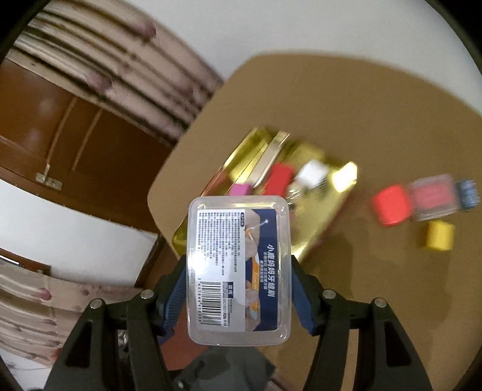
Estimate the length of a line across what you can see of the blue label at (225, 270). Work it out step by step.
Actual size ≈ 4.7 cm
Endpoints: (194, 271), (278, 269)
Apparent size = √((278 − 194)² + (271 − 269)²) = 84 px
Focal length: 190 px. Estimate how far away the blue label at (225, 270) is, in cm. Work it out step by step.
Distance = focal length × actual size / apparent size = 190 × 4.7 / 84 = 10.6 cm
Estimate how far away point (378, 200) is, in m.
0.189
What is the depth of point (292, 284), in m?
0.094
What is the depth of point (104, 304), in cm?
6.2
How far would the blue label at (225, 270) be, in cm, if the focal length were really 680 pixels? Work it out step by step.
Distance = focal length × actual size / apparent size = 680 × 4.7 / 84 = 38.0 cm
